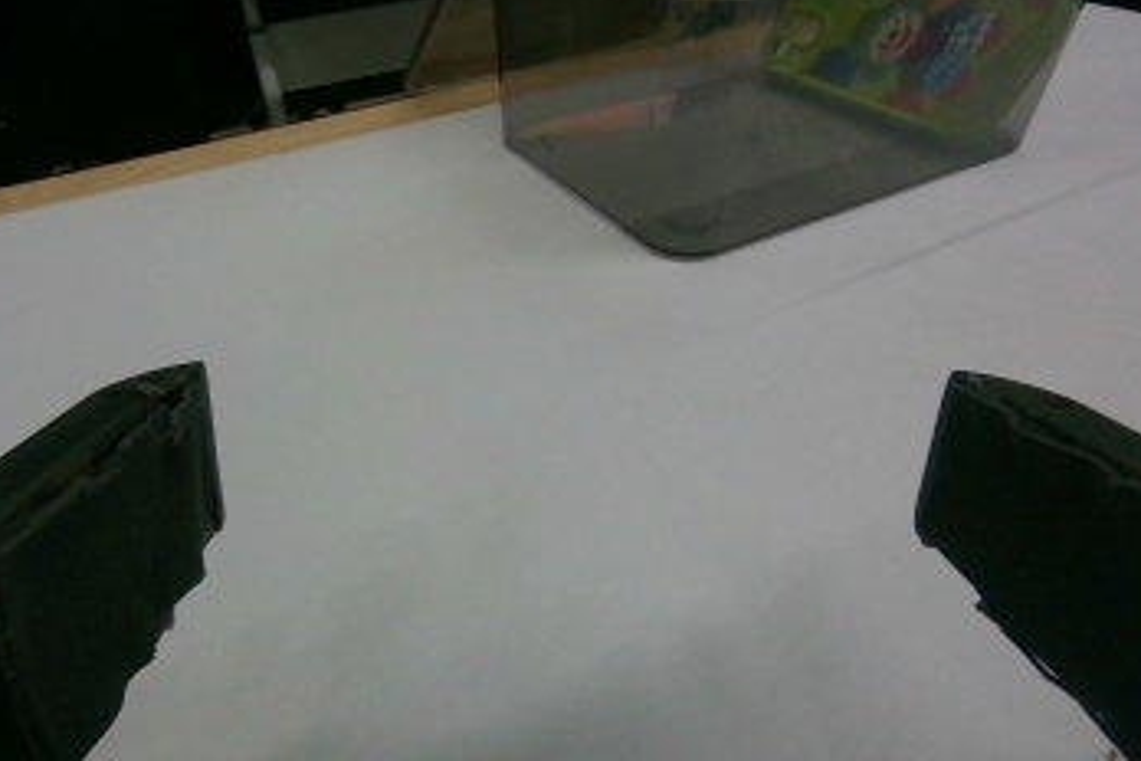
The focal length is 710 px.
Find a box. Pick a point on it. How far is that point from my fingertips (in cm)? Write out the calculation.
Where the fingertips would meet: at (562, 415), depth ≈ 11.4 cm
Box: at (745, 100), depth ≈ 25.3 cm
Forward = object depth − fingertip depth = 25.3 − 11.4 = 13.9 cm
Right of the fingertips ≈ 7.8 cm
Down from the fingertips ≈ -10.3 cm
Straight-line distance = √(forward² + right² + down²) = √(13.9² + 7.8² + (-10.3)²) = 19.0 cm
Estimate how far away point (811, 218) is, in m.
0.31
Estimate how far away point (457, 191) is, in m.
0.35
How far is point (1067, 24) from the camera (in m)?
0.32
